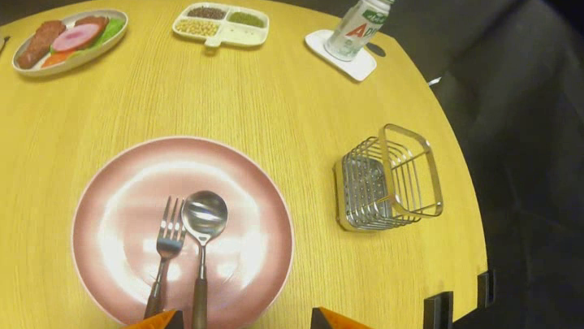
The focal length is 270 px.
Q1. Estimate how far from the lens the pink plate at (x=110, y=233) is.
A1. 18.8 cm.

Q2. Is the camera closer to the spot at (x=360, y=252) than to the spot at (x=392, y=49)?
A2. Yep.

Q3. the camera and the spot at (x=75, y=299) more than 8 cm apart?
A3. Yep.

Q4. For this image, determine the depth of the spot at (x=453, y=180).
A4. 44.3 cm.

